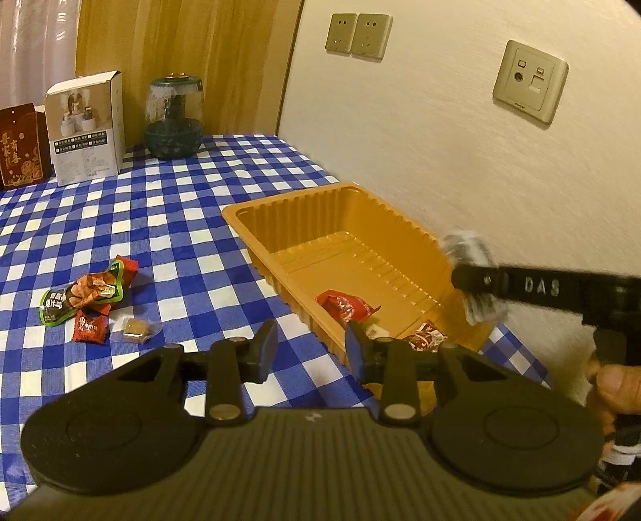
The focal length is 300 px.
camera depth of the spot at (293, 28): 570 mm
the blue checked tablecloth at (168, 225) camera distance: 372 mm
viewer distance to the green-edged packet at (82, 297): 217 mm
